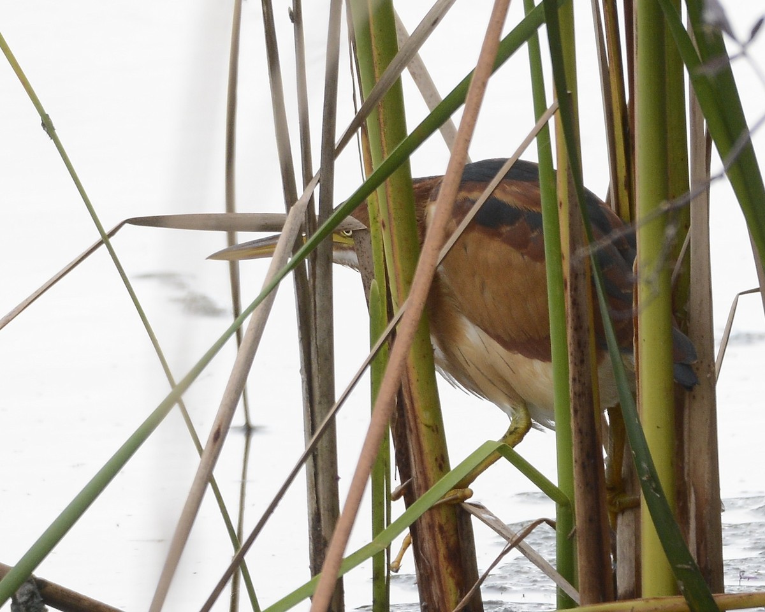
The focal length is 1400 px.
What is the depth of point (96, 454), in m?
0.66
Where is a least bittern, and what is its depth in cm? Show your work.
Pixel: (509, 293)
Endpoints: (245, 243), (693, 385)
Size in the image = sqrt((693 - 245)^2 + (385 - 243)^2) = 470 px
Physical size ≈ 19.5 cm
Distance = focal length * physical size / size in the image = 1400 * 19.5 / 470 = 58.1 cm
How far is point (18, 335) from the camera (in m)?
0.79
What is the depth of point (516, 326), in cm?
57.1
